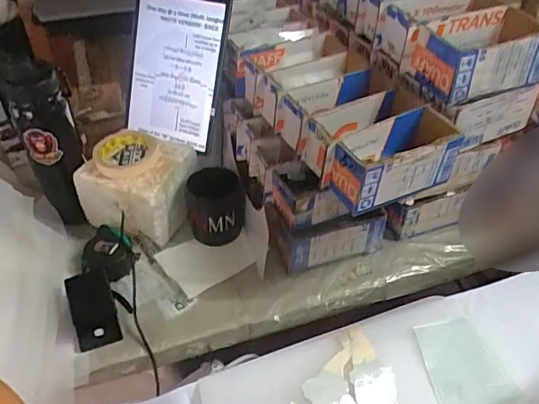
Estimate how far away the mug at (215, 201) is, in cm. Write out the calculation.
Edge pixels: (215, 166), (215, 246)
Real size ~ 12.3 cm
Size in the image = 246 - 166 = 80 px
Focal length ~ 490 px
Depth = focal length * real size / size in the image = 490 * 12.3 / 80 = 75.3 cm
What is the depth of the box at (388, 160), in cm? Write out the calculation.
Edge pixels: (329, 186), (462, 134)
Real size ~ 17.7 cm
Size in the image = sqrt((462 - 329)**2 + (186 - 134)**2) = 143 px
Depth = focal length * real size / size in the image = 490 * 17.7 / 143 = 60.7 cm
